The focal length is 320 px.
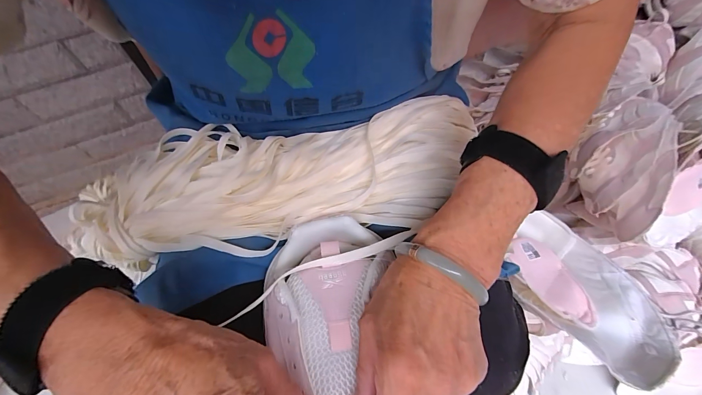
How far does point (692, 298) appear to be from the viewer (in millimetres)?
536

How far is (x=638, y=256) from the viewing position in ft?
1.916

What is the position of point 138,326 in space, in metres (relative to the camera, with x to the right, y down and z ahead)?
(-0.103, 0.062, 0.152)

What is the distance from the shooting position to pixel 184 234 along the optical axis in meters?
0.272

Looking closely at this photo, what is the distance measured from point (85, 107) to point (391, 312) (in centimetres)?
69.8

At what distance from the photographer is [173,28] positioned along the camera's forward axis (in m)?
0.211

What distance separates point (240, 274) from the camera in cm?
26.6

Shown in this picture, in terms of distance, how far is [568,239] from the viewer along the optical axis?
43.3cm

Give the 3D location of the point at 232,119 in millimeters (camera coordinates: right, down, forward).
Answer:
(-110, -73, 294)

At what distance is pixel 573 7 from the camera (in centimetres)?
20.5

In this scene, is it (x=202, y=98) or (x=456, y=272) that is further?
(x=202, y=98)

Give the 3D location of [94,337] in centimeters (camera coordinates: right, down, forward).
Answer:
(-11.7, 6.4, 14.4)

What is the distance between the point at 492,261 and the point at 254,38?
220mm

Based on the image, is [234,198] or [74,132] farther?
[74,132]

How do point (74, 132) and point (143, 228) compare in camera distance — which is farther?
point (74, 132)

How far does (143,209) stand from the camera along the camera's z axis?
275mm

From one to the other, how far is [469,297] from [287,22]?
0.222 meters

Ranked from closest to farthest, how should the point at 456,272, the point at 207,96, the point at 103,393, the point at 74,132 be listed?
the point at 103,393 < the point at 456,272 < the point at 207,96 < the point at 74,132

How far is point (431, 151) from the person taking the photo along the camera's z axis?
31.7 cm

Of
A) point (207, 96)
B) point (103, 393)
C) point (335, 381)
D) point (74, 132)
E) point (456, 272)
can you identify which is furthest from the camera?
point (74, 132)

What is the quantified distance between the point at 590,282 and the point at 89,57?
82.6cm

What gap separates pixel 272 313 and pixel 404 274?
11.1 cm

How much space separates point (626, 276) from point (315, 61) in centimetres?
42.7
